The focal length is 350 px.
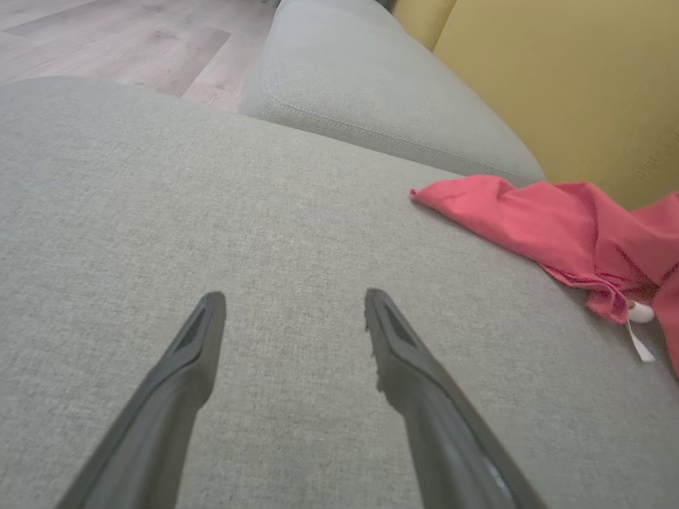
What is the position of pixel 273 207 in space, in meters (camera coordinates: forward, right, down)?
(0.242, -0.045, -0.033)

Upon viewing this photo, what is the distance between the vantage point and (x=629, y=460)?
0.626 ft

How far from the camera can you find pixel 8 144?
0.212m

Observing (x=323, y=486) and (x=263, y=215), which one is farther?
(x=263, y=215)

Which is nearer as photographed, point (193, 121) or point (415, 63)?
point (193, 121)

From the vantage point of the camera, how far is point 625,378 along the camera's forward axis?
234 millimetres

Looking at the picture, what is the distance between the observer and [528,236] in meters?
0.297

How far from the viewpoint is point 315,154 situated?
1.090ft

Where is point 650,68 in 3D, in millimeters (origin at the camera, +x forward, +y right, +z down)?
(605, 489, -294)

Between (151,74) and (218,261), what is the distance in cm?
141.2

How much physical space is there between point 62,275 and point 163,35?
194.7 cm

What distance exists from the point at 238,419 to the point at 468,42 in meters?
1.360

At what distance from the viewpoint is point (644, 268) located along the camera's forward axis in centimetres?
27.5

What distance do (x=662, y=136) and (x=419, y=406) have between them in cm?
71.4

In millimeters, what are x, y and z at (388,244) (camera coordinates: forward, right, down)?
(252, 33, -7)

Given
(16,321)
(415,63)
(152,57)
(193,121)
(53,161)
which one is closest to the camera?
(16,321)

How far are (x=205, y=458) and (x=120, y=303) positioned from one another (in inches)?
3.18

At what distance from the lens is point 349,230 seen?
0.818ft

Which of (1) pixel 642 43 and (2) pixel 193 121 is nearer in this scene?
(2) pixel 193 121

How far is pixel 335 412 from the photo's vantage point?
153mm

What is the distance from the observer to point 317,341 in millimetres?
175

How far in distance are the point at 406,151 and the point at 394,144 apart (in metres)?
0.023

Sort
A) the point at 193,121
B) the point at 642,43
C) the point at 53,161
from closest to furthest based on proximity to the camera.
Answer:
the point at 53,161, the point at 193,121, the point at 642,43
